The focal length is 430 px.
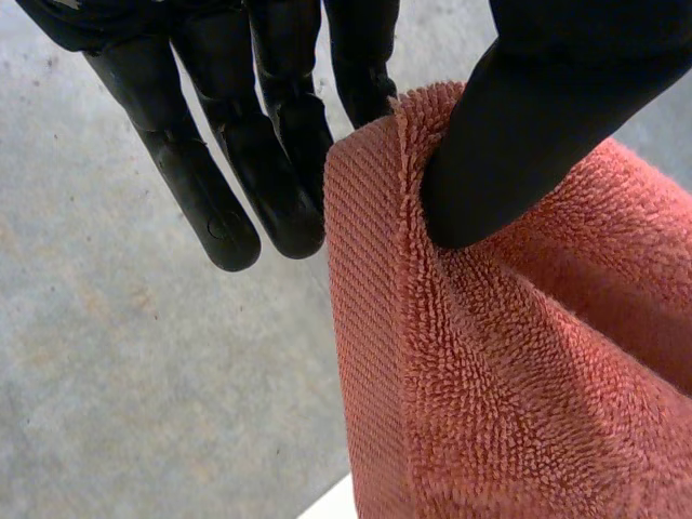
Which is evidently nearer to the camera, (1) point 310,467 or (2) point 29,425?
(2) point 29,425

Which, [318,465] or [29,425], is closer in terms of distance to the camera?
[29,425]

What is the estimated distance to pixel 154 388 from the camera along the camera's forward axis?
611mm

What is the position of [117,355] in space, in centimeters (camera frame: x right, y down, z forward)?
(-32.7, 13.1, 60.1)

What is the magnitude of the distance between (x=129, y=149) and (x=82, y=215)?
0.389 feet

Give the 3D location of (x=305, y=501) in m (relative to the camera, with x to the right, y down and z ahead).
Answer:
(-0.065, 0.371, 0.658)

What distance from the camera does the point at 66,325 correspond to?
1.921 feet

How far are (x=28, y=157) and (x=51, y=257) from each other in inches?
5.75

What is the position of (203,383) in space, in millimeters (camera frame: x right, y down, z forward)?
(-214, 179, 631)

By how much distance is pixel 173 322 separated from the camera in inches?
24.72

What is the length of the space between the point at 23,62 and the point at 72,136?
0.399ft

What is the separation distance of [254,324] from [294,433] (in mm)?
181

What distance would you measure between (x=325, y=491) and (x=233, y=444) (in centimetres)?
16.7

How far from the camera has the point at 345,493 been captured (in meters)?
0.636

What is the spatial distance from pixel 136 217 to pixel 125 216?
0.015 m

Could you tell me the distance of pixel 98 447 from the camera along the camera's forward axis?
0.582m

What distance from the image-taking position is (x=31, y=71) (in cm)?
60.4

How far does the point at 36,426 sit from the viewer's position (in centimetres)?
56.3

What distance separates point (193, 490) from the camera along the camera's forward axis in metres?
0.612

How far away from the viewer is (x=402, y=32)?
80.1 centimetres
